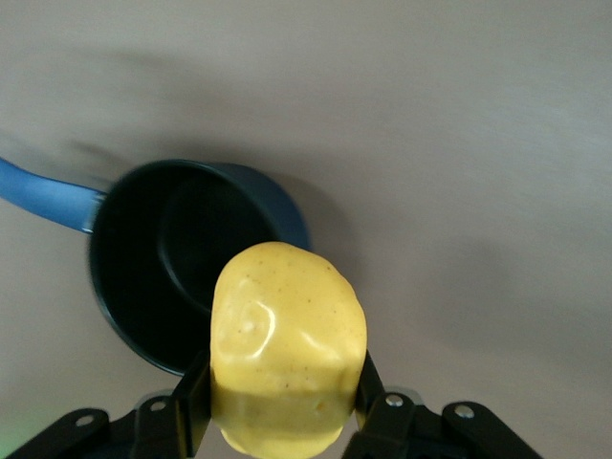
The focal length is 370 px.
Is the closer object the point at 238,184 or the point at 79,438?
the point at 79,438

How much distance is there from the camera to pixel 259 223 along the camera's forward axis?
1.084 ft

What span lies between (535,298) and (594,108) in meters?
0.144

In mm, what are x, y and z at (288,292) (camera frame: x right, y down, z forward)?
(-7, 21, 130)

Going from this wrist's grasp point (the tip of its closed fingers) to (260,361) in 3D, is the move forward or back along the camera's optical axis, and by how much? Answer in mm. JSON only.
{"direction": "back", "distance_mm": 38}

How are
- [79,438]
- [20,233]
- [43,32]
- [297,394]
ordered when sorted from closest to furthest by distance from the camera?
[79,438], [297,394], [43,32], [20,233]

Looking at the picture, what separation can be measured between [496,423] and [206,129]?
0.301 meters

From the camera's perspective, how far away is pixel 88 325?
0.407m

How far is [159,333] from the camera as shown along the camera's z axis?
0.316 meters

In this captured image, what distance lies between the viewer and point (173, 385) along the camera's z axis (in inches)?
15.77

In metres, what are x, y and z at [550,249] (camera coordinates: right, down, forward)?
(0.184, 0.014, 0.279)

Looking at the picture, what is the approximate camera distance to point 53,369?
0.438 meters

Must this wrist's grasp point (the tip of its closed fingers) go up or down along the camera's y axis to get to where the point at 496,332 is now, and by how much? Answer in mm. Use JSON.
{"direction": "down", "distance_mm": 24}

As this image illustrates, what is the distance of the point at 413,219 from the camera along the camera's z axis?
0.299 metres

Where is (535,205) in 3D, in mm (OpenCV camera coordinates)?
(171, -19, 275)

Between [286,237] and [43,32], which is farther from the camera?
[43,32]

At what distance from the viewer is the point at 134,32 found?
321 millimetres

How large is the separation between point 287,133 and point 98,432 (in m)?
0.251

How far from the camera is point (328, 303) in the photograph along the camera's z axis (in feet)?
0.430

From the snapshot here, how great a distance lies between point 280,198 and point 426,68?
146mm

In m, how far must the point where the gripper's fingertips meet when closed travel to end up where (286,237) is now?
0.104

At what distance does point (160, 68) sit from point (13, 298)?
32.5 centimetres

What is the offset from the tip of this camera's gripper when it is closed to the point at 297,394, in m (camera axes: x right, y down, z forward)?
(0.007, -0.004, -0.037)

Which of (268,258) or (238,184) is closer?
(268,258)

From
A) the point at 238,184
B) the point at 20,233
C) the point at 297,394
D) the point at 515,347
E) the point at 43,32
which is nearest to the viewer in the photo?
the point at 297,394

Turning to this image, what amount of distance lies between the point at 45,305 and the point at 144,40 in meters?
0.312

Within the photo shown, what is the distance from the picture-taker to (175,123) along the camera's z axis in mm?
331
